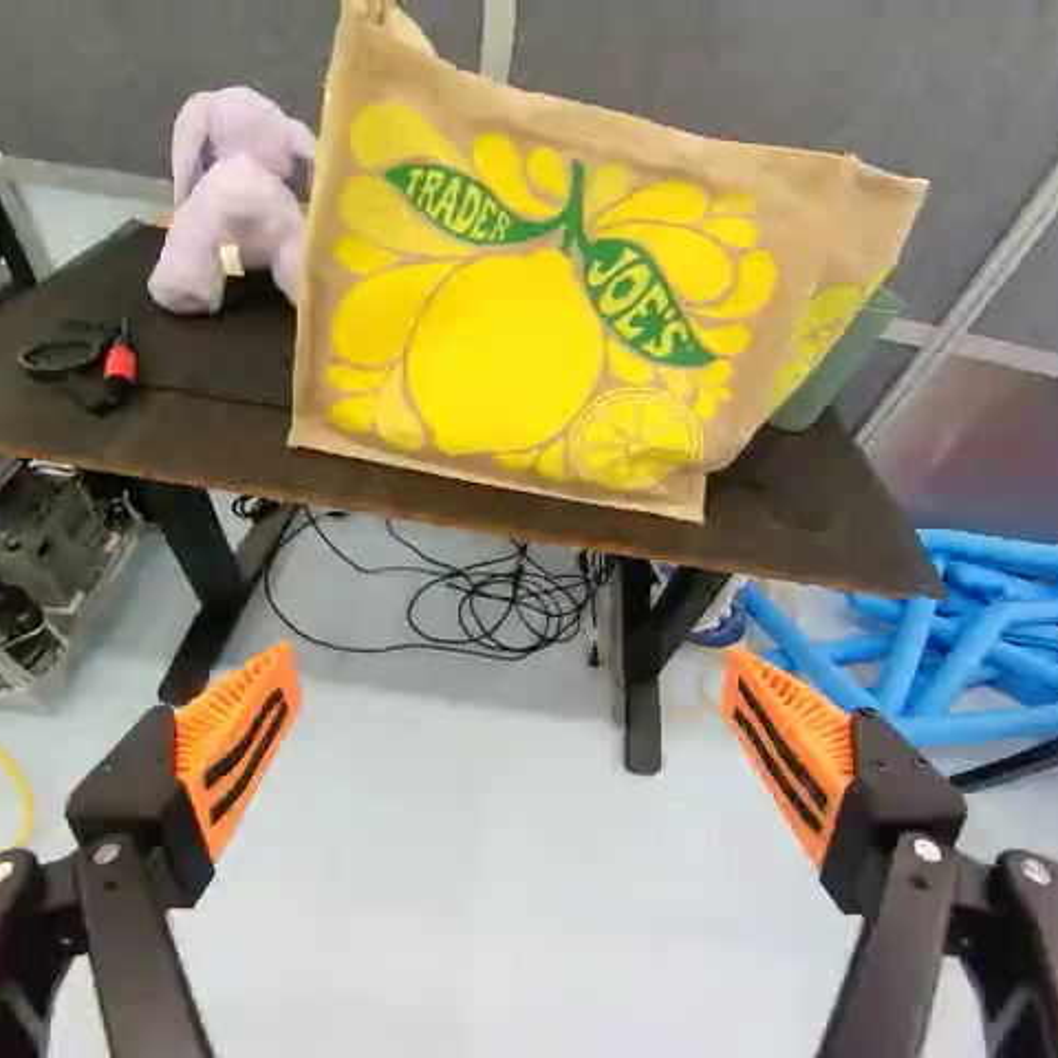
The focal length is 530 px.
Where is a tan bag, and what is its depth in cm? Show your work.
Position in the image: (514, 307)
Edge pixels: (309, 212), (804, 378)
Apparent span = √((804 - 309)² + (378 - 212)²) = 522 px
Physical span ≈ 44.1 cm
Depth = focal length · physical span / apparent span = 530 · 44.1 / 522 = 44.8 cm
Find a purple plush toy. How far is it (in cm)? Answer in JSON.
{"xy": [234, 201], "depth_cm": 62.0}
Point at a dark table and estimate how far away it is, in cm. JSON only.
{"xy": [54, 439], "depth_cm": 50.3}
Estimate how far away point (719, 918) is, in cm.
89.8
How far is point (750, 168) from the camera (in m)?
0.391
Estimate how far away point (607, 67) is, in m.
0.737
